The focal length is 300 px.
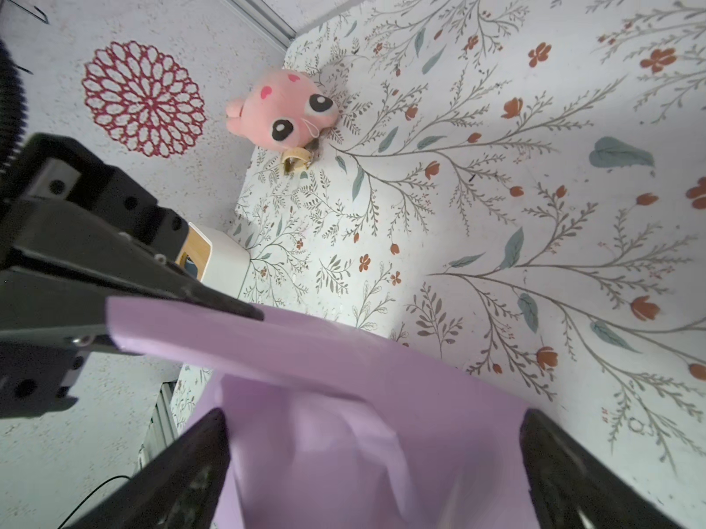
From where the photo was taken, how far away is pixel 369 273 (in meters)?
0.290

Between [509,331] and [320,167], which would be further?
[320,167]

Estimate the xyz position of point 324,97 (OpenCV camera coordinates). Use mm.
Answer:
(-35, -198, 374)

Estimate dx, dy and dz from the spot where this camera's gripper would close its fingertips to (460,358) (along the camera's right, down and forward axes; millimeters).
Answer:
(69, 14, 110)

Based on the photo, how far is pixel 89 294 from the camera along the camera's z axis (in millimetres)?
110

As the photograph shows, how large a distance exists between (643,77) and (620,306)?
0.418ft

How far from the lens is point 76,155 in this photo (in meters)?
0.143

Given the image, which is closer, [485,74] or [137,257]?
[137,257]

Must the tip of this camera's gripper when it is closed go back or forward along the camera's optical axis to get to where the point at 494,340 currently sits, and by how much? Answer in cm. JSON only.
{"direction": "forward", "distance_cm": 9.5}

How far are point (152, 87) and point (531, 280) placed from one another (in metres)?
0.656

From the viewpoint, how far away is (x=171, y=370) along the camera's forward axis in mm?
673

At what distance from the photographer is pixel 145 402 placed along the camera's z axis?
660 mm

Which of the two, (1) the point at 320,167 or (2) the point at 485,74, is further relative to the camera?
(1) the point at 320,167

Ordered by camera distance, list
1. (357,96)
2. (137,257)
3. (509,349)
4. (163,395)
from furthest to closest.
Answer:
1. (163,395)
2. (357,96)
3. (509,349)
4. (137,257)

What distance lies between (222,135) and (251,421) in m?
0.647

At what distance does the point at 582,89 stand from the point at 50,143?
289 millimetres

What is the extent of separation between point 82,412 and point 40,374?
62.5cm

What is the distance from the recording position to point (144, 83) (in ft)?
1.747

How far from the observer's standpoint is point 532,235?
186 mm

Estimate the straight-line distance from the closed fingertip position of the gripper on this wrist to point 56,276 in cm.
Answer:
12.0

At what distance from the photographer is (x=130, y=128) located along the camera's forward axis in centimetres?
53.7

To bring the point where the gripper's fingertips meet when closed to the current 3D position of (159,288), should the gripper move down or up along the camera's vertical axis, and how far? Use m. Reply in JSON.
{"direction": "up", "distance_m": 0.040}

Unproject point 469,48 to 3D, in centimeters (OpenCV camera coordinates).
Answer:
(10.6, -18.4, 25.6)

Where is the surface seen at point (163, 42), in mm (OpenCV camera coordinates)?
(-325, -361, 532)

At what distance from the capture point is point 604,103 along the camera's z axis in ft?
0.555

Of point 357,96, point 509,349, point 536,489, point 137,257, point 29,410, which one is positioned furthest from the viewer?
point 357,96

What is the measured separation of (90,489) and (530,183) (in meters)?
0.905
